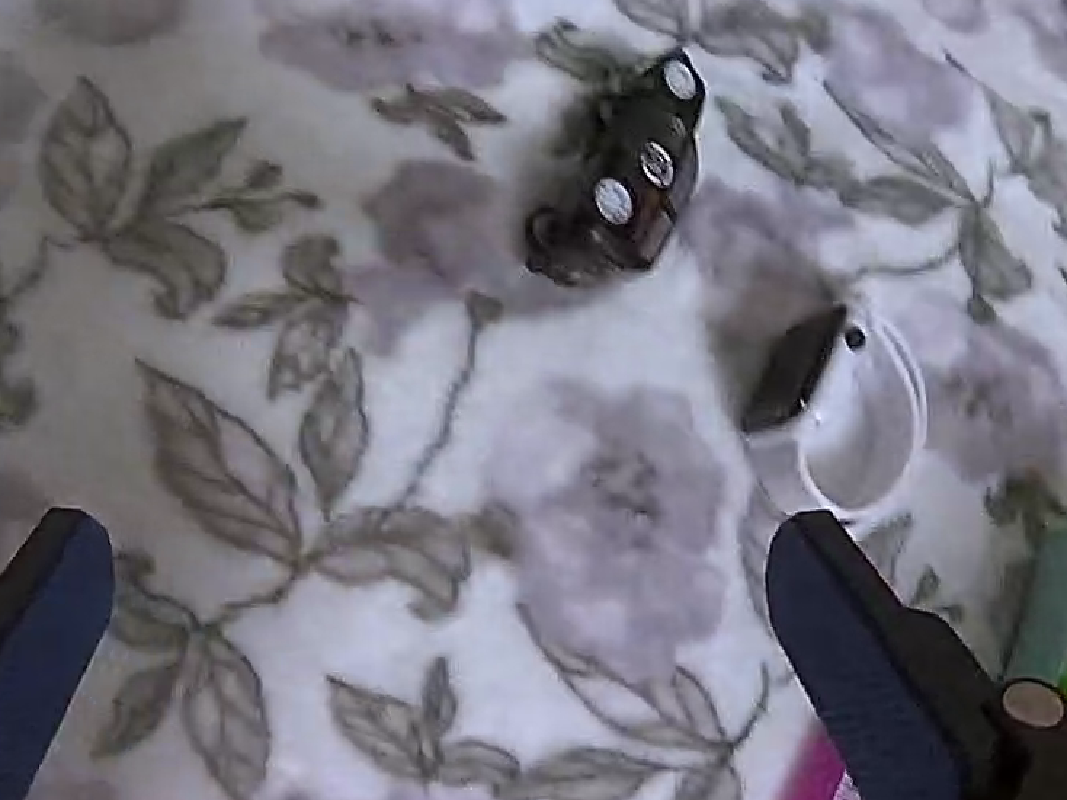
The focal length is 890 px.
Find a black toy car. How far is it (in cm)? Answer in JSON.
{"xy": [635, 179], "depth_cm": 21.4}
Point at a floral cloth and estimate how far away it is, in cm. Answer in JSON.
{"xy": [45, 41], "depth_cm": 24.5}
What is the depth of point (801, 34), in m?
0.26
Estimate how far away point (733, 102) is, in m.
0.26
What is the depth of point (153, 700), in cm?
18.1
